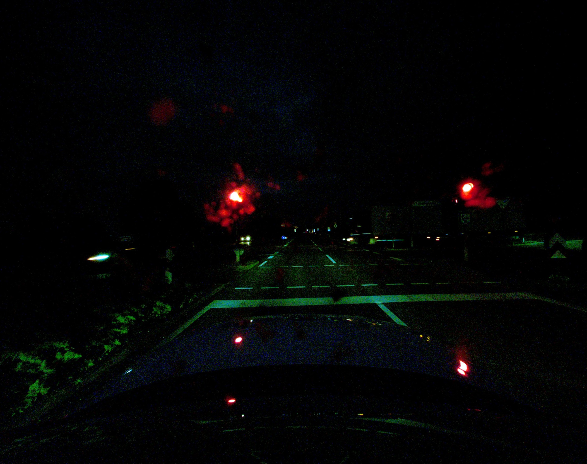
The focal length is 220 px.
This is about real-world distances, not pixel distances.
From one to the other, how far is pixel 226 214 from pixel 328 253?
784cm

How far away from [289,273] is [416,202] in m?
14.1

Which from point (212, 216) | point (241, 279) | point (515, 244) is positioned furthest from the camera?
point (212, 216)

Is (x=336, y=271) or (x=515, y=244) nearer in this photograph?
(x=336, y=271)

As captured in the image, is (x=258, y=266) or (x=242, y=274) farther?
(x=258, y=266)

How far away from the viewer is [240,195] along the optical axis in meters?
11.0

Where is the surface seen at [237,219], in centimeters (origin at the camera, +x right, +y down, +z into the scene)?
(-299, -53, 1090)

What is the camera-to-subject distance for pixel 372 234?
71.8ft

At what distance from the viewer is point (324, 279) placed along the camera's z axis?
700 cm

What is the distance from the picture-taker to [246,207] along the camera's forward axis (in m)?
11.0

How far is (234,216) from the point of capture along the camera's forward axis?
10.9 metres

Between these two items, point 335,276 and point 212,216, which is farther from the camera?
point 212,216

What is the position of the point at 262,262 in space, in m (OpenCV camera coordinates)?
(-1.78, 1.60, 11.24)

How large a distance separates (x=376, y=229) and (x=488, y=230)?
11.8 meters

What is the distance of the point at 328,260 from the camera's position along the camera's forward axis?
37.8 ft

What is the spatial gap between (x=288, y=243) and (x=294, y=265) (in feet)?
65.2

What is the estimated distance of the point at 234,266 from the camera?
31.8 feet

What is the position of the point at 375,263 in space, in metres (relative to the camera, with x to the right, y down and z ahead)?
(3.61, 1.52, 10.21)

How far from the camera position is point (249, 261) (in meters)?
10.7

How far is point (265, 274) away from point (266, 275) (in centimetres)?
34

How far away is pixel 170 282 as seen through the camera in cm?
454

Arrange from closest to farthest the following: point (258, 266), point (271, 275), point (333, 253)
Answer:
1. point (271, 275)
2. point (258, 266)
3. point (333, 253)

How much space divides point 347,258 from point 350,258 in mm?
167
